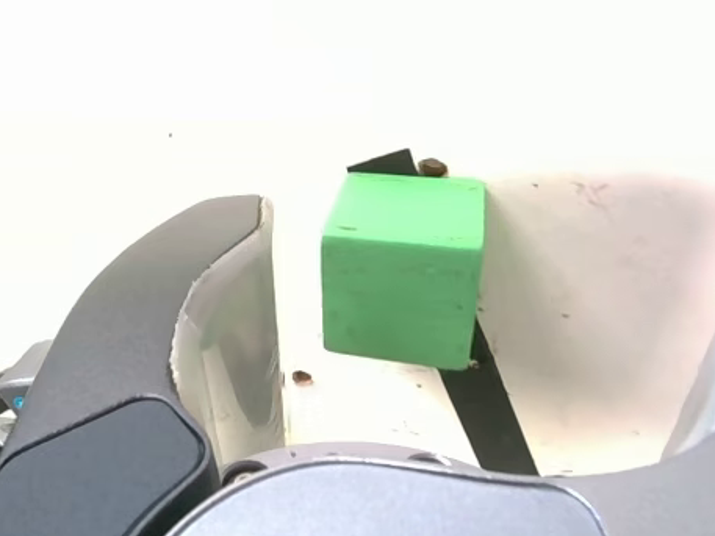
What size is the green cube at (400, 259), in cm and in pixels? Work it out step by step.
Physical size ≈ 5.3 cm
Edge pixels: (393, 359), (407, 177)
Apparent size = √((407 - 393)² + (359 - 177)²) = 183 px
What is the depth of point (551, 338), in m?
0.198
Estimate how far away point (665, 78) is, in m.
0.150
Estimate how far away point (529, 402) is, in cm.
21.4
